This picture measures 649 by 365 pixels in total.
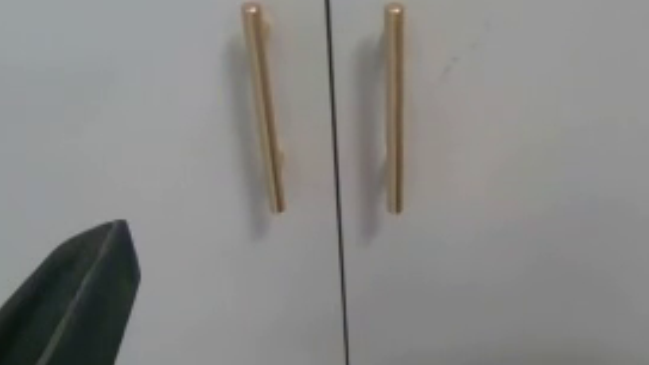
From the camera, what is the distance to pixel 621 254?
1.868 feet

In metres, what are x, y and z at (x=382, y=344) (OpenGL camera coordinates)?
(0.048, -0.134, -0.637)

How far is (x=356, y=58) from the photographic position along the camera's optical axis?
18.89 inches

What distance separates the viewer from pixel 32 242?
22.94 inches

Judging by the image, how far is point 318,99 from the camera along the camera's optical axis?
49.8 cm

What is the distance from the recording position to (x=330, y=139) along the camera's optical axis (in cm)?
51.5

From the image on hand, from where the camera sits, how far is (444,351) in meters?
0.642

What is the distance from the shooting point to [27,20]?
47.5 cm

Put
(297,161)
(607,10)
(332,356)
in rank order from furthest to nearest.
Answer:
1. (332,356)
2. (297,161)
3. (607,10)

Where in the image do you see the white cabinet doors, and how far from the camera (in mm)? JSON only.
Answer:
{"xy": [323, 194], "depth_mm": 544}

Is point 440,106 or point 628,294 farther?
point 628,294

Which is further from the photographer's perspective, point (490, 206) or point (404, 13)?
point (490, 206)

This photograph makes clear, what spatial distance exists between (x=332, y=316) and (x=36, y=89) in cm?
27.1

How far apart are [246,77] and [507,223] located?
0.209 meters

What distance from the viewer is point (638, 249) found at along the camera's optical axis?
0.567 metres

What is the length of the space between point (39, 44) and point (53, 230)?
150mm

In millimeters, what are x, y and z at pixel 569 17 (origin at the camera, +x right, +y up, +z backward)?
(141, 94, -459)

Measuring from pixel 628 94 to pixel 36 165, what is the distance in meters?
0.389
